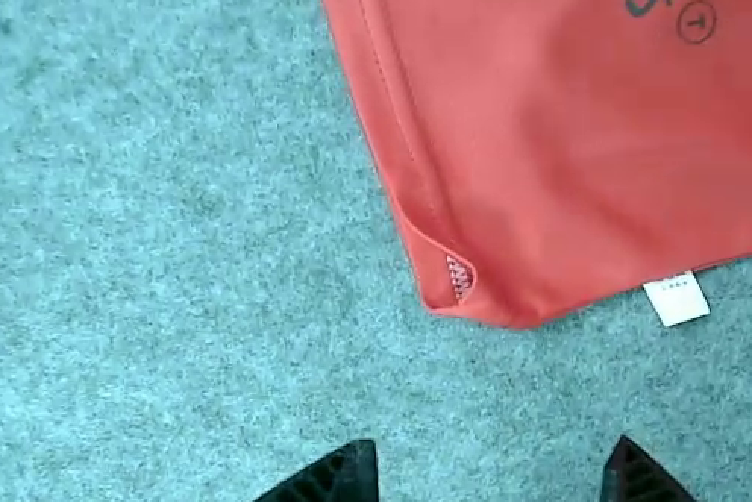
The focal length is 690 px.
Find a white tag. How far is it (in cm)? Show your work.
Position in the image: (678, 299)
Endpoints: (653, 307), (703, 290)
Apparent span = √((703 − 653)² + (307 − 290)²) = 53 px
Real span ≈ 1.6 cm
Distance from the camera = focal length × real span / apparent span = 690 × 1.6 / 53 = 20.8 cm
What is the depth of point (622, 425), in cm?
23.3
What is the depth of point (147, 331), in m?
0.224
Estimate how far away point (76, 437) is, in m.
0.233
